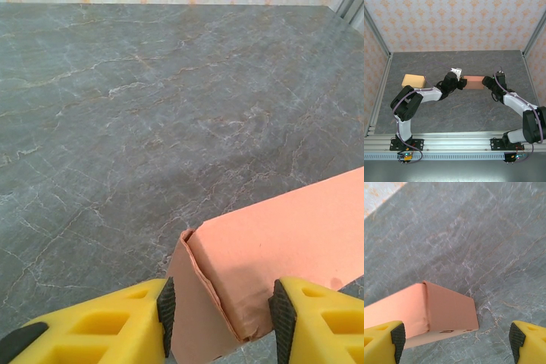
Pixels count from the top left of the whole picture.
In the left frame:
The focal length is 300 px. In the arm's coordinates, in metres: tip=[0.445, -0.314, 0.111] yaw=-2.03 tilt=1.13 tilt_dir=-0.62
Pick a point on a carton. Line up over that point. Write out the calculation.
Carton: pixel (322, 227)
Spot straight below the gripper: (218, 297)
Offset right in the picture ≈ 0.041 m
Offset up in the picture ≈ 0.029 m
Picture right, in the arm's axes = (cos(yaw), sin(yaw)) = (cos(-2.03), sin(-2.03)) = (-0.443, -0.896)
Picture up, in the arm's axes = (-sin(yaw), cos(yaw)) = (0.896, -0.443)
Move = offset right · picture right + offset up · picture up = 0.041 · (-0.443, -0.896) + 0.029 · (0.896, -0.443) = (0.008, -0.050) m
New position = tip + move = (0.445, -0.314) + (0.008, -0.050) = (0.453, -0.364) m
Length of the move = √(0.008² + (-0.050)²) = 0.051 m
Lined up before moving (within 0.02 m)? 0.051 ≥ 0.02, so no
